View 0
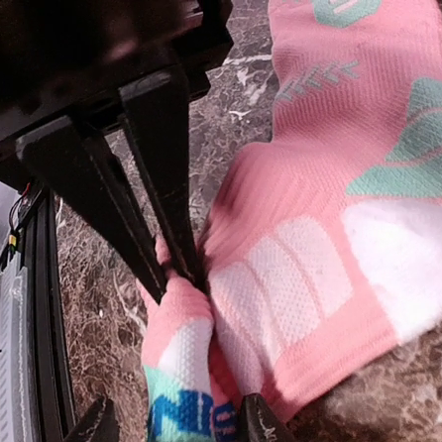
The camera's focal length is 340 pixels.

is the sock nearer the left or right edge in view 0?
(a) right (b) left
(a)
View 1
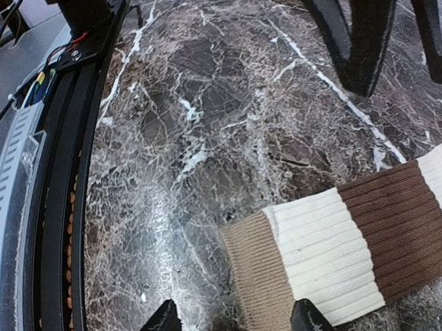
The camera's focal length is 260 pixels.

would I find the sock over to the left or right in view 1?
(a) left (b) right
(b)
